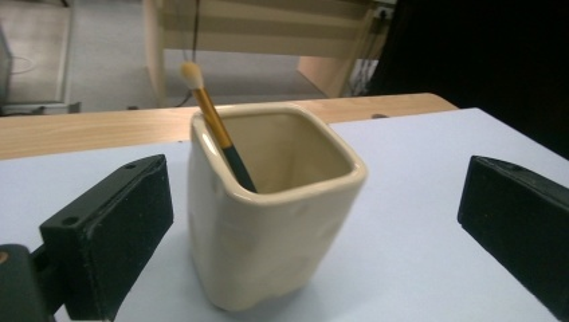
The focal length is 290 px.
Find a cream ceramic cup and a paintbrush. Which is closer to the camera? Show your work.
Cream ceramic cup: at (263, 232), depth ≈ 13.5 cm
Paintbrush: at (234, 157), depth ≈ 15.8 cm
Comparison: 13.5 < 15.8
Closer to the camera: cream ceramic cup
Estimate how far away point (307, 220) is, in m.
0.14
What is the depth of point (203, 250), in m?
0.17
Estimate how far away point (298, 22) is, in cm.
158.6
